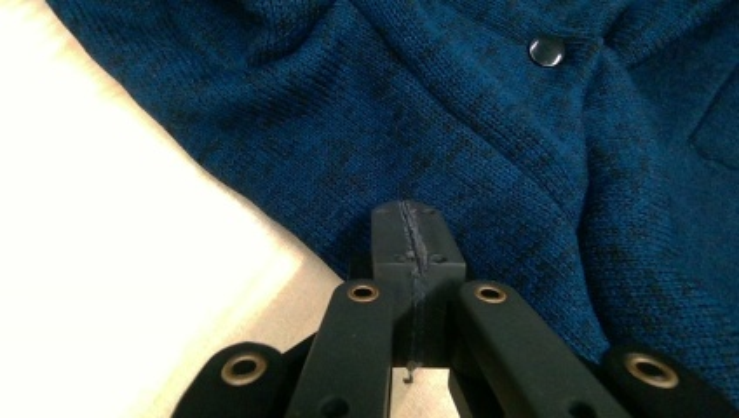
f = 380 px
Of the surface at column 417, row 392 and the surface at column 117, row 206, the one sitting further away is the surface at column 117, row 206.
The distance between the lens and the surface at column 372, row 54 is 0.130 m.
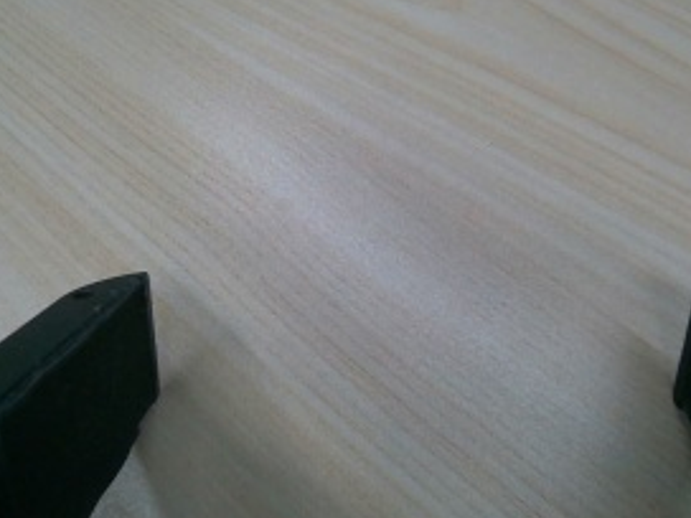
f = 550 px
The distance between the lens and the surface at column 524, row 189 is 0.117 m.
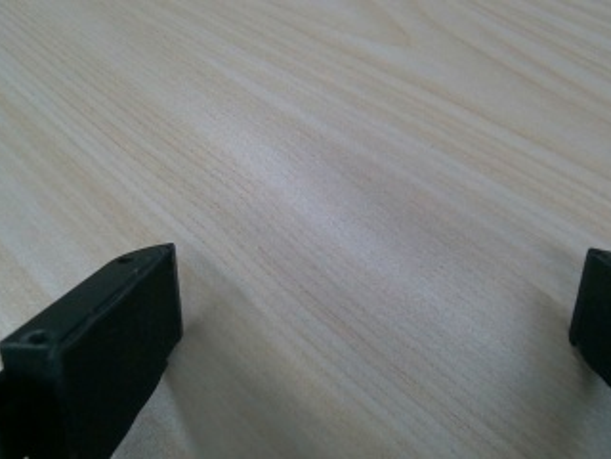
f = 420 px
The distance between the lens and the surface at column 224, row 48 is 0.145 m.
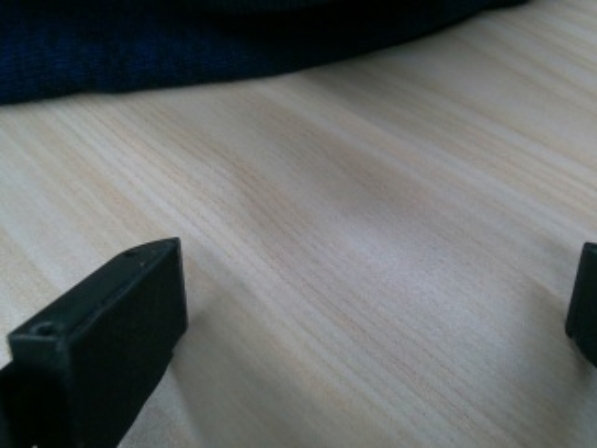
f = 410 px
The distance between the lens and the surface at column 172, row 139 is 0.129 m.
